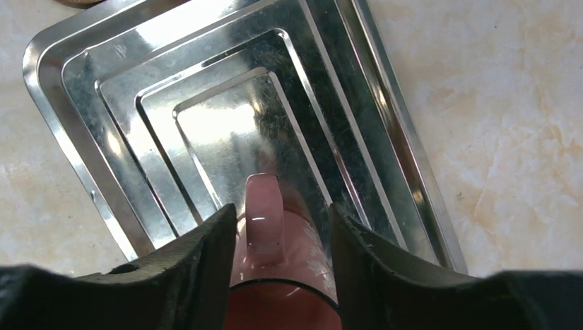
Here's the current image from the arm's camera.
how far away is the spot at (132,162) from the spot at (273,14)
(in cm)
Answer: 16.3
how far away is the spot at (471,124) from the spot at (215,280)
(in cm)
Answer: 24.9
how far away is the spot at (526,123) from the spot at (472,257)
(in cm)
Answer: 12.7
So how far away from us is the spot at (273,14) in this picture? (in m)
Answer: 0.236
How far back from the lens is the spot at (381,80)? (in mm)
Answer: 246
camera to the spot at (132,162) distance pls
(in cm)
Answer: 24.8
